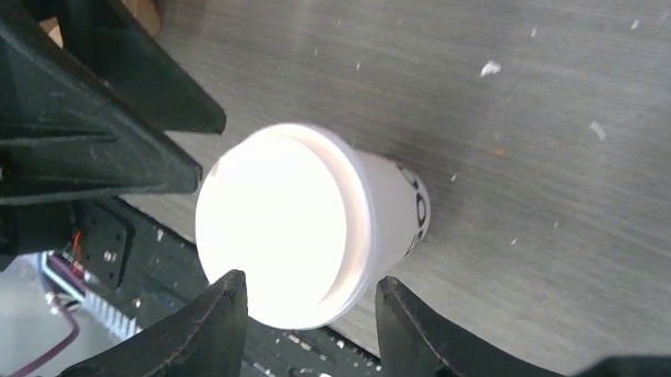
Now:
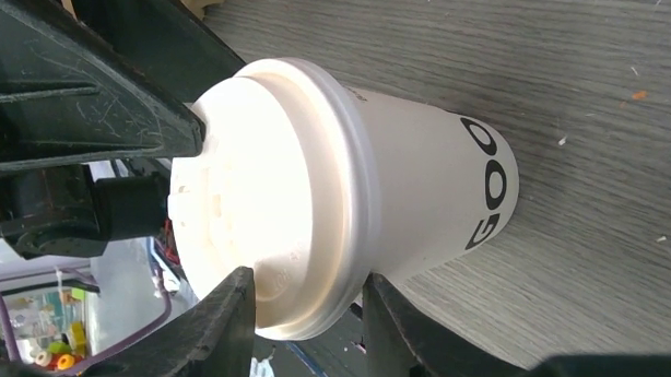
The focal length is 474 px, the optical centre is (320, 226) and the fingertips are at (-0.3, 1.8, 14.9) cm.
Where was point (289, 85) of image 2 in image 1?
[320, 149]
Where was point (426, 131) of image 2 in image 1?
[386, 177]
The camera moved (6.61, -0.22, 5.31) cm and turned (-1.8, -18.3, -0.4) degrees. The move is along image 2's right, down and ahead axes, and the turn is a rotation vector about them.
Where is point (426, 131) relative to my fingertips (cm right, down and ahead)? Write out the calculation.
In image 1: (386, 177)
Lens distortion: small
With the camera's turn undone = (386, 177) rotated by (1.8, 18.3, 0.4) degrees = (555, 157)
Disparity in x = 555 - 426 = 129 px
Pixels from centre = 555 - 320 = 235 px
Depth = (focal length · move right - pixels from centre · move ahead) / disparity = (474 · 6.61 - 235 · 5.31) / 129 = (3133.14 - 1247.85) / 129 = 1885.29 / 129 = 14.6 cm
Right of the camera = (x - centre x) · depth / focal length = (426 - 320) · 14.6 / 474 = 3.3 cm
Down from the camera = (y - centre y) · depth / focal length = (131 - 226) · 14.6 / 474 = -2.9 cm
From the fingertips = (right, down, depth) - fingertips = (3.3, -2.9, 14.6) - (-0.3, 1.8, 14.9) = (3.6, -4.7, -0.3) cm
If I closed now, would that point be between the fingertips? no
